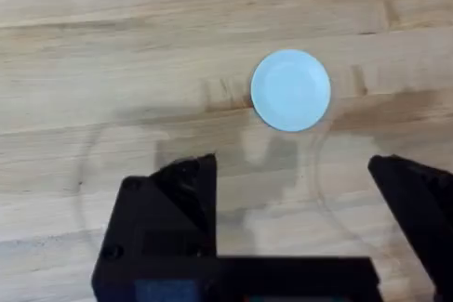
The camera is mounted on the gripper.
Query: Not the length, the width: how wide is the plate at x=290, y=85 (centimetres)? Number only.
Result: 11.3
Query: What's the depth to the plate at x=290, y=85 (centimetres)? Number only.
Result: 47.6
